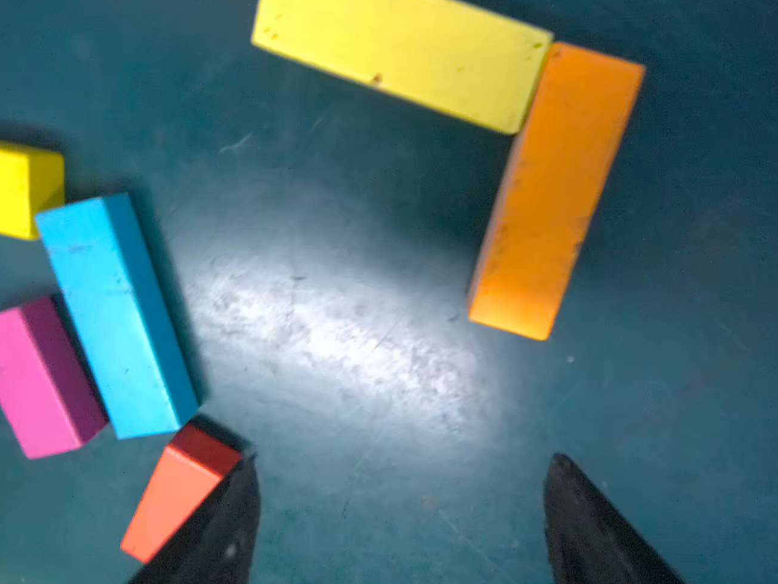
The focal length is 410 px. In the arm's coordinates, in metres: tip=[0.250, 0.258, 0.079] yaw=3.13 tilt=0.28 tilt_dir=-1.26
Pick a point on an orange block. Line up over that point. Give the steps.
Orange block: at (555, 192)
Where the gripper would land: (409, 364)
Error right in the image: about 0.047 m
Error up in the image: about 0.065 m
Image right, in the arm's axes = (cos(yaw), sin(yaw)) = (cos(3.13), sin(3.13)) = (-1.000, 0.012)
Image up, in the arm's axes = (-sin(yaw), cos(yaw)) = (-0.012, -1.000)
Move = error right * image right + error up * image up = 0.047 * (-1.000, 0.012) + 0.065 * (-0.012, -1.000) = (-0.048, -0.064) m
New position = tip + move = (0.250, 0.258) + (-0.048, -0.064) = (0.202, 0.194) m
Length of the move = sqrt((-0.048)^2 + (-0.064)^2) = 0.080 m
Already lined up (within 0.02 m)? 0.080 >= 0.02, so no
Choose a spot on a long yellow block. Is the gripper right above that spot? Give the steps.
Long yellow block: at (399, 33)
Where the gripper would land: (409, 364)
Error right in the image: about -0.004 m
Error up in the image: about 0.110 m
Image right, in the arm's axes = (cos(yaw), sin(yaw)) = (cos(3.13), sin(3.13)) = (-1.000, 0.012)
Image up, in the arm's axes = (-sin(yaw), cos(yaw)) = (-0.012, -1.000)
Move = error right * image right + error up * image up = -0.004 * (-1.000, 0.012) + 0.110 * (-0.012, -1.000) = (0.003, -0.110) m
New position = tip + move = (0.250, 0.258) + (0.003, -0.110) = (0.253, 0.148) m
Length of the move = sqrt(0.003^2 + (-0.110)^2) = 0.110 m
Lined up (within 0.02 m)? 0.110 >= 0.02, so no
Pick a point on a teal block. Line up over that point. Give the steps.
Teal block: at (115, 318)
Where the gripper would land: (409, 364)
Error right in the image: about -0.112 m
Error up in the image: about 0.019 m
Image right, in the arm's axes = (cos(yaw), sin(yaw)) = (cos(3.13), sin(3.13)) = (-1.000, 0.012)
Image up, in the arm's axes = (-sin(yaw), cos(yaw)) = (-0.012, -1.000)
Move = error right * image right + error up * image up = -0.112 * (-1.000, 0.012) + 0.019 * (-0.012, -1.000) = (0.112, -0.020) m
New position = tip + move = (0.250, 0.258) + (0.112, -0.020) = (0.362, 0.238) m
Length of the move = sqrt(0.112^2 + (-0.020)^2) = 0.114 m
Already lined up (within 0.02 m)? 0.114 >= 0.02, so no
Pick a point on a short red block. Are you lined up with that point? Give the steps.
Short red block: at (173, 497)
Where the gripper would land: (409, 364)
Error right in the image: about -0.098 m
Error up in the image: about -0.056 m
Image right, in the arm's axes = (cos(yaw), sin(yaw)) = (cos(3.13), sin(3.13)) = (-1.000, 0.012)
Image up, in the arm's axes = (-sin(yaw), cos(yaw)) = (-0.012, -1.000)
Move = error right * image right + error up * image up = -0.098 * (-1.000, 0.012) + (-0.056) * (-0.012, -1.000) = (0.099, 0.055) m
New position = tip + move = (0.250, 0.258) + (0.099, 0.055) = (0.349, 0.313) m
Length of the move = sqrt(0.099^2 + 0.055^2) = 0.113 m
Lined up (within 0.02 m)? 0.113 >= 0.02, so no
